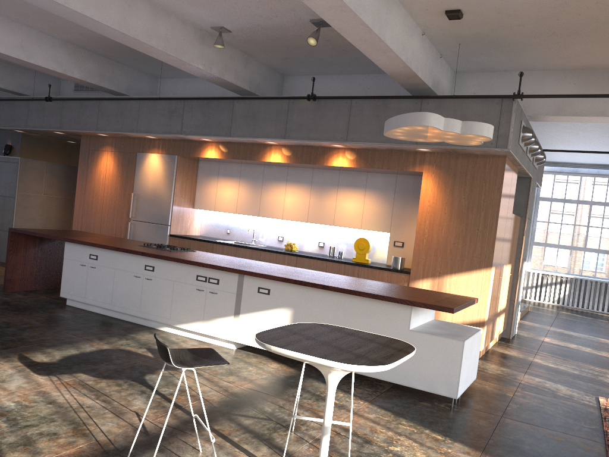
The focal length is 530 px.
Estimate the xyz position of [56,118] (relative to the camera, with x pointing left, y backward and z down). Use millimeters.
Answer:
(5140, -10016, -2306)

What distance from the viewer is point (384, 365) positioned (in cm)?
264

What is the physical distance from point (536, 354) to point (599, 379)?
1.13 metres

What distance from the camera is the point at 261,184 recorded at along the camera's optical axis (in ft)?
30.0

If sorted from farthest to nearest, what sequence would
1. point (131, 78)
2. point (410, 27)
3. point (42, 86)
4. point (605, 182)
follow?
point (605, 182)
point (42, 86)
point (131, 78)
point (410, 27)

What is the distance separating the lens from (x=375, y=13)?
5005 mm

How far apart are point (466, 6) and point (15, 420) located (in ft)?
17.7

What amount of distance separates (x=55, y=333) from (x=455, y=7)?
5.61m

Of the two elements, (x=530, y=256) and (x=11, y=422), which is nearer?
(x=11, y=422)

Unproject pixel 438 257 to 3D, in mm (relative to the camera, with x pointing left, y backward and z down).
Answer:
(-1516, -7146, 243)

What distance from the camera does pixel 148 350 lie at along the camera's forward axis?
572cm

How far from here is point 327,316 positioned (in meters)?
5.54

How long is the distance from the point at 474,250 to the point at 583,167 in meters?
9.36

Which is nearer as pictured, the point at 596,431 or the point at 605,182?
the point at 596,431

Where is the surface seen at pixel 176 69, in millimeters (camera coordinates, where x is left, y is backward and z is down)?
(2683, -9373, -3036)

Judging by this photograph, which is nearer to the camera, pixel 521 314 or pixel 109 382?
pixel 109 382

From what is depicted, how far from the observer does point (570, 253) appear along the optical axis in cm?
1484

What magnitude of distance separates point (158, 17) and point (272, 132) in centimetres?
219

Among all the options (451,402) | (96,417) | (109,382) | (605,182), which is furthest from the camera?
(605,182)

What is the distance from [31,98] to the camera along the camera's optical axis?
10.2m

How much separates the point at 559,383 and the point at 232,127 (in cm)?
579

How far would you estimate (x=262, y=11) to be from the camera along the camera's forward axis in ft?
20.3

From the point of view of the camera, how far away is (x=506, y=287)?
326 inches
